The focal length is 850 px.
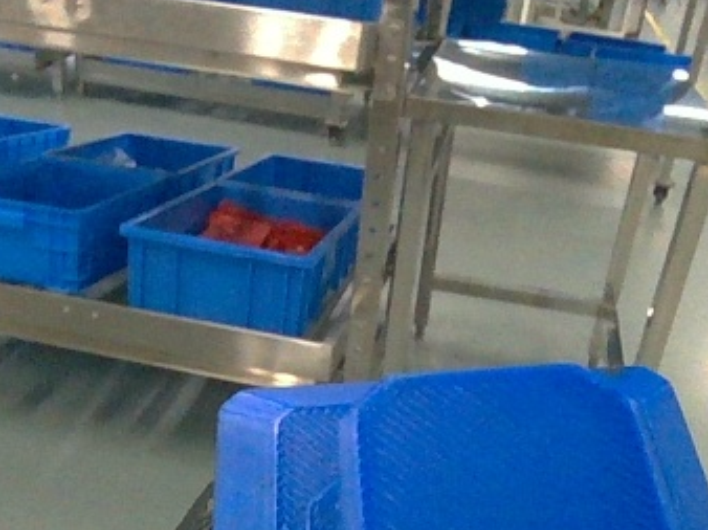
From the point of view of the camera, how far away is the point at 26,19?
1355mm

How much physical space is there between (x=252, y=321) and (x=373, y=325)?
9.22 inches

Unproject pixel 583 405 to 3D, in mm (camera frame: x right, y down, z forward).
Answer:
(20, 12, 72)

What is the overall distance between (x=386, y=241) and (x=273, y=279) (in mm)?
210

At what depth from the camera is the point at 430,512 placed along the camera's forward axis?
65 millimetres

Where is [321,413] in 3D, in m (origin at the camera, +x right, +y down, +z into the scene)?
(-0.003, 0.014, 0.076)

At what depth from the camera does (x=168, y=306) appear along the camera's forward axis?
60.78 inches

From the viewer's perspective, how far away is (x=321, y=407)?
3.02 inches

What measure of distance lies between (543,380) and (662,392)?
0.011 m

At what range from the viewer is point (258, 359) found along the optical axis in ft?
4.997

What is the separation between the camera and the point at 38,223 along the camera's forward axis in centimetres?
158.9

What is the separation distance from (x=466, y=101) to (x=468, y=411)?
4.670ft

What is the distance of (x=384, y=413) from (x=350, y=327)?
5.060ft

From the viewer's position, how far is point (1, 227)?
63.32 inches

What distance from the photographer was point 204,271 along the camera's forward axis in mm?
1504

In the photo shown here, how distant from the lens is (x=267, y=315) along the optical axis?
150.8 centimetres

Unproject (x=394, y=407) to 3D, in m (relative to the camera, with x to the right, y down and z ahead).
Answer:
(0.003, 0.012, 0.071)
